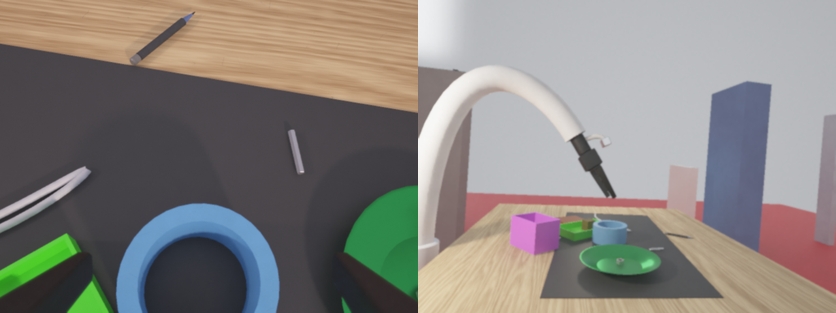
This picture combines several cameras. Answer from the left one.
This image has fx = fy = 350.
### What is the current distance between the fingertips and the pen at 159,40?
The straight-line distance between the gripper tips and the pen at 159,40 is 268mm.

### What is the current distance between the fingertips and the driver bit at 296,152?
The straight-line distance between the gripper tips and the driver bit at 296,152 is 190mm.

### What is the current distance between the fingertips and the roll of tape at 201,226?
The straight-line distance between the gripper tips and the roll of tape at 201,226 is 103mm.

